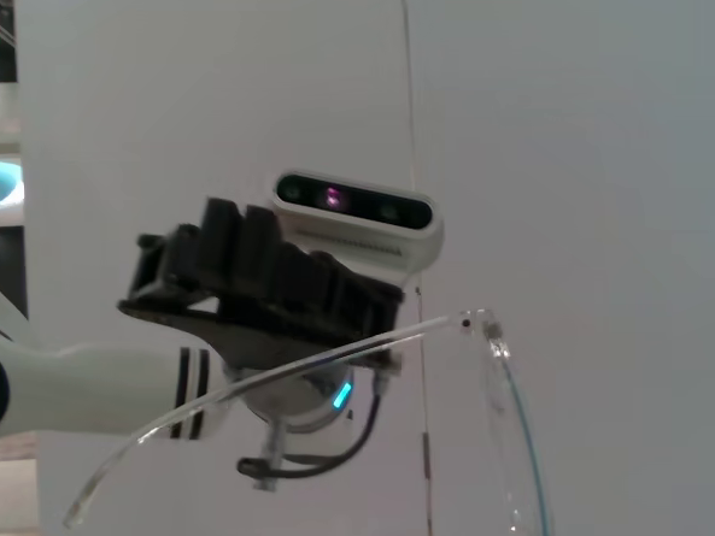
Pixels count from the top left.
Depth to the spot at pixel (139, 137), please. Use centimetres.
The depth is 73.8 cm.
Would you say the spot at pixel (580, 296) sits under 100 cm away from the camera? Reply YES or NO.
YES
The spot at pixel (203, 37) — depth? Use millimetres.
Looks like 743 mm.
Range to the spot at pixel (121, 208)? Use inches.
That's 28.9 in.
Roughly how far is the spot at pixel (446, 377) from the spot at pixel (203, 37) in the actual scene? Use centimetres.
Looks like 42.1 cm.
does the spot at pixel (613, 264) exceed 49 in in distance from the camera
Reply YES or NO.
NO
